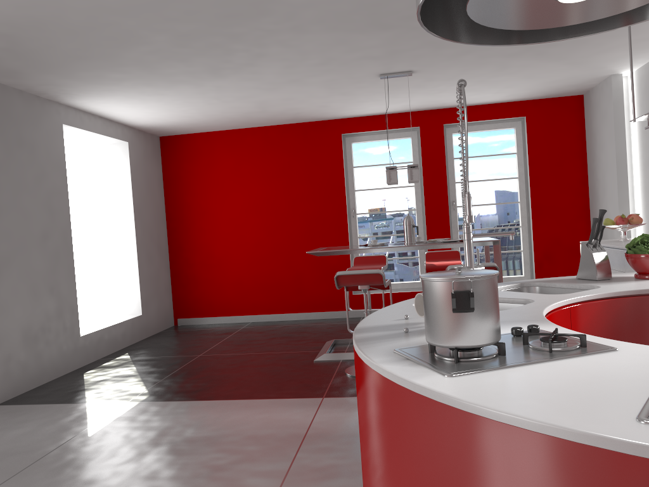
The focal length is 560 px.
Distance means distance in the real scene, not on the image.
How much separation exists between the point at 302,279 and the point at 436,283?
20.3 feet

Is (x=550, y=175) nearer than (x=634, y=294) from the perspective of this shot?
No

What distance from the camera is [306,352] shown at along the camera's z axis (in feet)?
18.0

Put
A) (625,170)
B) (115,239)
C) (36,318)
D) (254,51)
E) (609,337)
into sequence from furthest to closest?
(115,239) > (625,170) > (36,318) > (254,51) > (609,337)

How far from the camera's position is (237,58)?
176 inches

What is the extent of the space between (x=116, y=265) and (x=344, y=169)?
311 centimetres

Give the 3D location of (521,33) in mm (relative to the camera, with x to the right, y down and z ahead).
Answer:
(508, -539, 1447)

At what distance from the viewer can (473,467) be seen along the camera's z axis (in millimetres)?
1034

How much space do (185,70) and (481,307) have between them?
407 centimetres

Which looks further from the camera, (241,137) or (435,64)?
(241,137)

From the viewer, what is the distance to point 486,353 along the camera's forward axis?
4.37 feet

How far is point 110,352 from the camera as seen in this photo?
6103mm

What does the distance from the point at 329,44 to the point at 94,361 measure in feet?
12.9

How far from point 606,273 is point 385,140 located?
5.00 meters

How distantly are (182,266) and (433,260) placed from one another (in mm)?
3471

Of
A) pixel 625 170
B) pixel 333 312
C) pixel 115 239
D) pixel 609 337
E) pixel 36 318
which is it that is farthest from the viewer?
pixel 333 312

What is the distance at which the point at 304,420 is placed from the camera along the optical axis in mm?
3565

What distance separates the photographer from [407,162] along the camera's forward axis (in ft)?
24.0

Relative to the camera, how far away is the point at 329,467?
285 cm

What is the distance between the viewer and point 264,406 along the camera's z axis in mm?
3904

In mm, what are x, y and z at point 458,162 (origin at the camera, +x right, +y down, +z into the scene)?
(1724, -1039, 7229)

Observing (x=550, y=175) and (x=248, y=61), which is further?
(x=550, y=175)

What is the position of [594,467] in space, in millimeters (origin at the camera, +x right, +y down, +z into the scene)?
(408, 338, 851)
